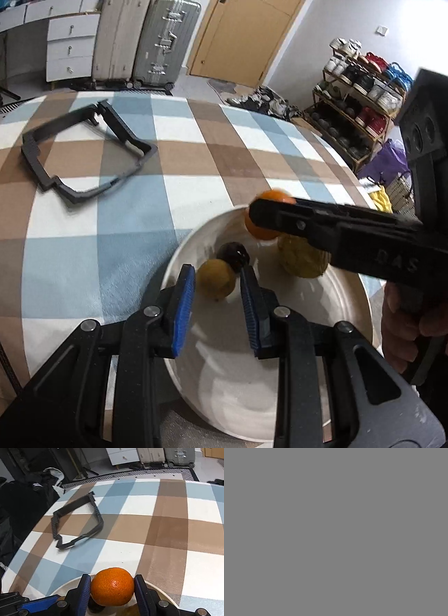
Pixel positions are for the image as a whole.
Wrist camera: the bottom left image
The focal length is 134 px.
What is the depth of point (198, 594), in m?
0.128
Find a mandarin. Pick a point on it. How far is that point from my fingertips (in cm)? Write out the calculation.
Where the fingertips would meet: at (113, 582), depth ~ 12.9 cm
Mandarin: at (112, 586), depth ~ 10.5 cm
Ahead = object depth - fingertip depth = 10.5 - 12.9 = -2.4 cm
Right of the fingertips ~ -0.1 cm
Down from the fingertips ~ -0.4 cm
Total distance = sqrt(ahead**2 + right**2 + down**2) = sqrt((-2.4)**2 + (-0.1)**2 + (-0.4)**2) = 2.4 cm
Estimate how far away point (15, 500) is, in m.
0.504
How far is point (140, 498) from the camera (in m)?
0.268
